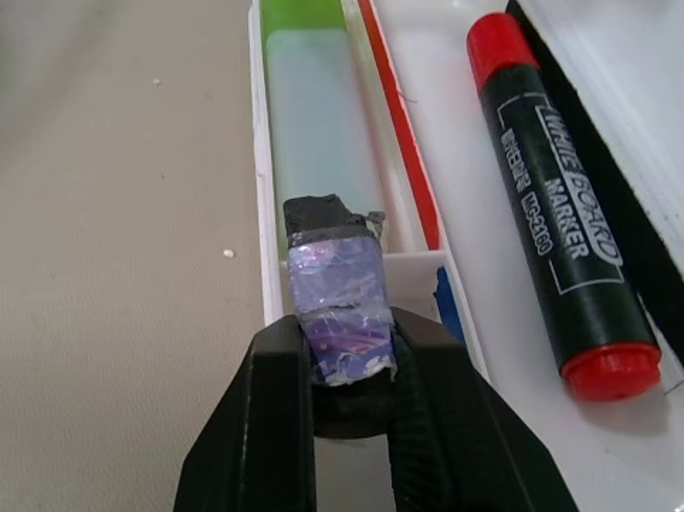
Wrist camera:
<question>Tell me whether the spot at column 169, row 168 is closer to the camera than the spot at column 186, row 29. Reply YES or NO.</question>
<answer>YES</answer>
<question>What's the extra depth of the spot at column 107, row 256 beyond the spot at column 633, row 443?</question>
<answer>0.025 m</answer>
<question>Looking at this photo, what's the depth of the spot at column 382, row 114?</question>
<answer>0.181 m</answer>
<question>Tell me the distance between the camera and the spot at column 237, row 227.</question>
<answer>0.160 m</answer>
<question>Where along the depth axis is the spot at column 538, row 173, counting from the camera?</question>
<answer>0.146 m</answer>
